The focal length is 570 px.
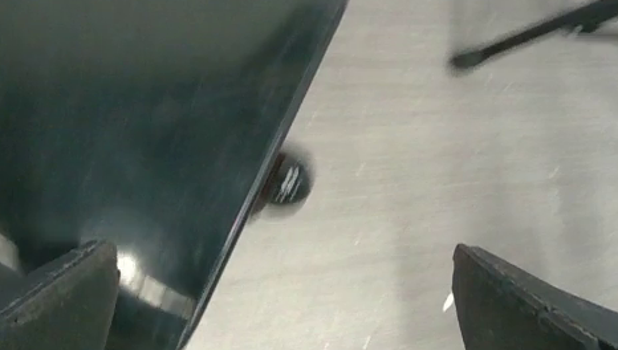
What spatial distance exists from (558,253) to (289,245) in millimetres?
270

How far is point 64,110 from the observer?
0.611 feet

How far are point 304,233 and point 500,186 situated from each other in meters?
0.197

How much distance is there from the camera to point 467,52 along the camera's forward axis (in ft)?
1.608

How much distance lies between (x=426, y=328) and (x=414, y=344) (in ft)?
0.055

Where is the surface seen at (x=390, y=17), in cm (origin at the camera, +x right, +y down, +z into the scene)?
(6.8, -13.1, 48.3)

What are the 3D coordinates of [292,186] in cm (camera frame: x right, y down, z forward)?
(-0.7, 0.5, 24.6)

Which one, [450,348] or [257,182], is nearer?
[257,182]

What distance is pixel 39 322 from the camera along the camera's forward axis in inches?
4.00

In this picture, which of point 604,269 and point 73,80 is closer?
point 73,80

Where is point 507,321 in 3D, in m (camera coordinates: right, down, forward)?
(0.039, 0.029, 0.112)

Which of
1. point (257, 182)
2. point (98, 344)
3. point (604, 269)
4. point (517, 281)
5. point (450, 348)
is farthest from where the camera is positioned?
point (604, 269)

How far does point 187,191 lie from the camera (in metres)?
0.201

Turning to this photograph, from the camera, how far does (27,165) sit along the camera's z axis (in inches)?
7.05

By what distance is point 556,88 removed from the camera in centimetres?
55.8

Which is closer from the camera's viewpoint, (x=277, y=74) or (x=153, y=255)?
(x=153, y=255)

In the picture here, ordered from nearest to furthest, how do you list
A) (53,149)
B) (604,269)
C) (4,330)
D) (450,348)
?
(4,330) → (53,149) → (450,348) → (604,269)

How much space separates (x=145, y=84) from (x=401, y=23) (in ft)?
1.089

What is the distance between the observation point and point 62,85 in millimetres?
187

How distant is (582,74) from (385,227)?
11.19 inches

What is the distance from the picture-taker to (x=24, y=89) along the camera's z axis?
0.182m

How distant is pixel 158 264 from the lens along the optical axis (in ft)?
0.633

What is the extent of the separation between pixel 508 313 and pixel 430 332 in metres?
0.362
